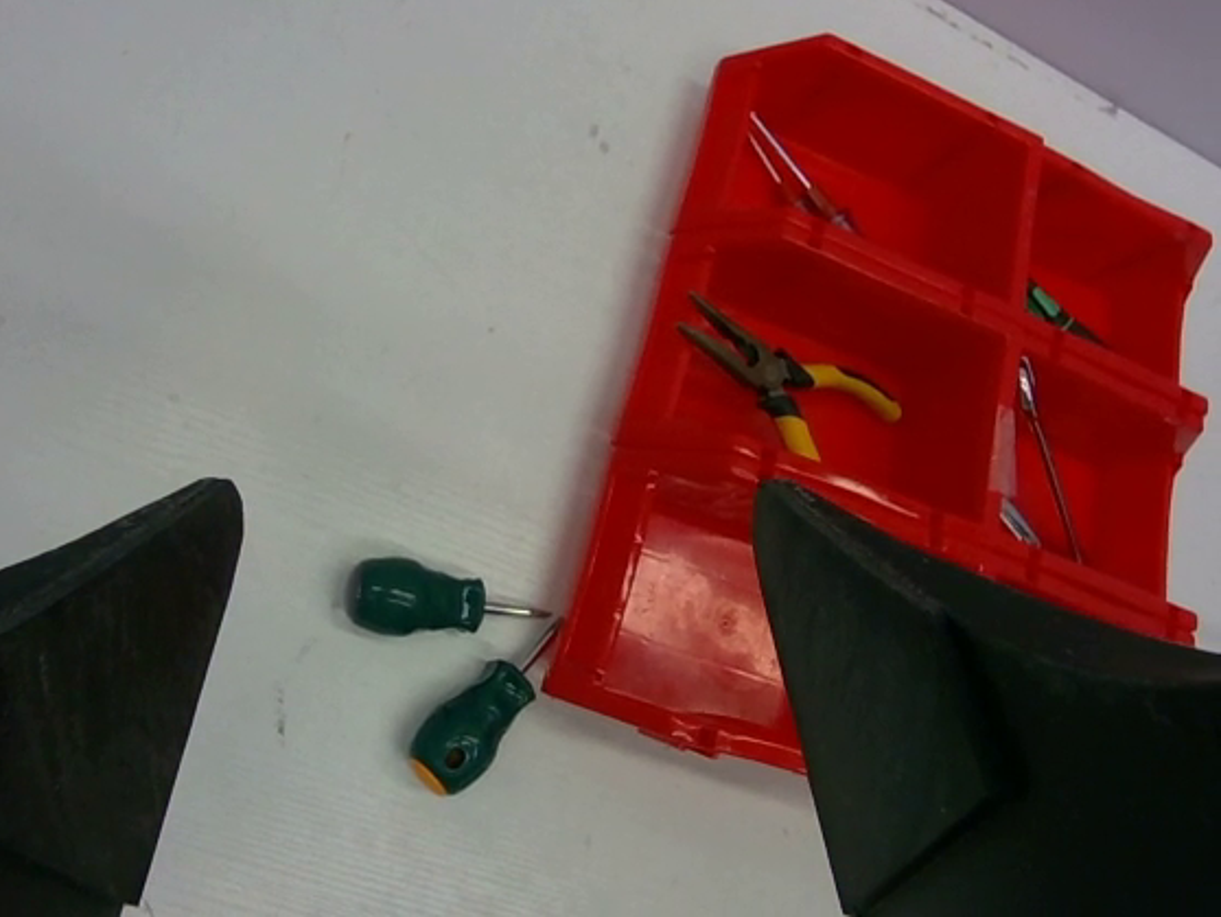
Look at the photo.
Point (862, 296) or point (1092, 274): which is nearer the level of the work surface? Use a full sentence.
The one that's lower is point (1092, 274).
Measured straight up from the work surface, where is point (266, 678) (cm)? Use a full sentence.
Measured up from the work surface, point (266, 678) is at 0.0cm.
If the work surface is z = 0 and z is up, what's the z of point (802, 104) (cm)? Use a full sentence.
Relative to the work surface, the height of point (802, 104) is 3.0cm.
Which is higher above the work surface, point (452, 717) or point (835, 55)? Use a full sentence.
The one that's higher is point (835, 55).
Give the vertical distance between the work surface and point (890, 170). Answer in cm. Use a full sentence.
Relative to the work surface, the height of point (890, 170) is 1.8cm.
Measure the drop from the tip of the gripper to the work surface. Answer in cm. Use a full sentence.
The fingertips are 25.4cm off the work surface.
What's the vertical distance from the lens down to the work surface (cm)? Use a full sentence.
The camera is 39.8cm above the work surface.
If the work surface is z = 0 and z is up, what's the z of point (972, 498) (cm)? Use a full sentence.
Measured up from the work surface, point (972, 498) is at 7.5cm.
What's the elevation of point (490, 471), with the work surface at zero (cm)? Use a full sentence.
Relative to the work surface, the height of point (490, 471) is 0.0cm.
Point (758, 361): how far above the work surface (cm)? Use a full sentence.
Measured up from the work surface, point (758, 361) is at 4.3cm.
